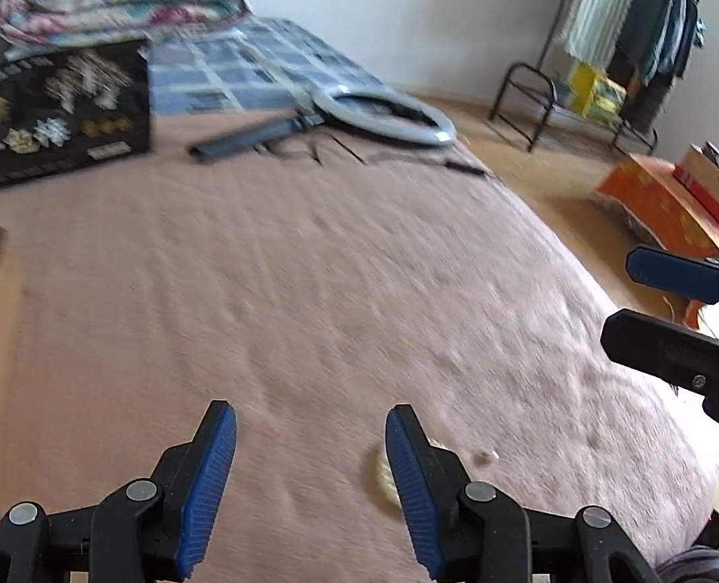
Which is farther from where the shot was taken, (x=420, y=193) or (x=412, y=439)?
(x=420, y=193)

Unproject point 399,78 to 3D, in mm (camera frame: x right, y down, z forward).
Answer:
(221, -1042, 1813)

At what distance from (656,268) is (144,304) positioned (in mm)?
338

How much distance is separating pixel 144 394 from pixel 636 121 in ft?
9.179

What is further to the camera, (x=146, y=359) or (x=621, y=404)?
(x=621, y=404)

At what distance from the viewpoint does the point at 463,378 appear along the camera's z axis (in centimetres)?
32.4

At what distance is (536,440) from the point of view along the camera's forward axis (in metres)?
0.299

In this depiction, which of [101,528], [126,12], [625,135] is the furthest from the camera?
[625,135]

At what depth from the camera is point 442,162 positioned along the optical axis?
59.7 cm

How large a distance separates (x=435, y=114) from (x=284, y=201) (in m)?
0.427

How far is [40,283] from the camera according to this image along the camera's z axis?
0.887 feet

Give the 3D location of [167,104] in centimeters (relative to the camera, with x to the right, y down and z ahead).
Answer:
(-30.8, -31.7, 57.5)

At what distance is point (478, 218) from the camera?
504 millimetres

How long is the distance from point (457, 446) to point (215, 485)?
0.231 m

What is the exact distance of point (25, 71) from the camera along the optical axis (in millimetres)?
280

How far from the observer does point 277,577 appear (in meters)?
0.187

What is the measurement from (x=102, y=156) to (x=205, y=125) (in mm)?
160

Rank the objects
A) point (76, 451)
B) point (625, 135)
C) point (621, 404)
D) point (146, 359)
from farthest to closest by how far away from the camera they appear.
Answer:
point (625, 135), point (621, 404), point (146, 359), point (76, 451)

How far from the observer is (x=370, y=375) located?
30.2 cm

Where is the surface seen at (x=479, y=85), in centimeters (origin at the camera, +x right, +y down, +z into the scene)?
(69.3, -113.8, 199.9)

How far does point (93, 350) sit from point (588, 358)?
1.508 ft

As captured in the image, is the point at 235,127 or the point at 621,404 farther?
the point at 235,127

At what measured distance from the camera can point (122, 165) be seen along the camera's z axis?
0.410m
